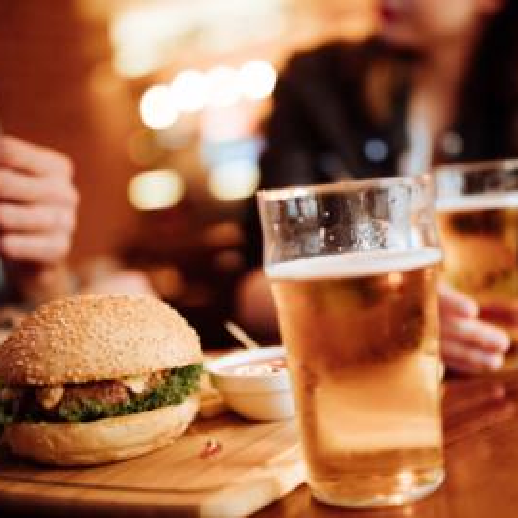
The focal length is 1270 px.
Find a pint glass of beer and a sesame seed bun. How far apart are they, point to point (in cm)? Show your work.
Pint glass of beer: pixel (361, 334), depth ~ 58.3 cm
Sesame seed bun: pixel (96, 342), depth ~ 66.9 cm
Gap across the image ~ 13.6 cm
Depth gap = 66.9 - 58.3 = 8.6 cm
Distance = sqrt(gap across the image**2 + depth gap**2) = sqrt(13.6**2 + 8.6**2) = 16.1 cm
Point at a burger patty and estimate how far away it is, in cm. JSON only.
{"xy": [77, 398], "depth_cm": 66.5}
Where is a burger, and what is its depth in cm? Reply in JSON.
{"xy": [94, 380], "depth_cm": 66.8}
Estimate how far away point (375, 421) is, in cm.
58.6
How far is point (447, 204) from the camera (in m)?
0.837
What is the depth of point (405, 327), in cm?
58.8
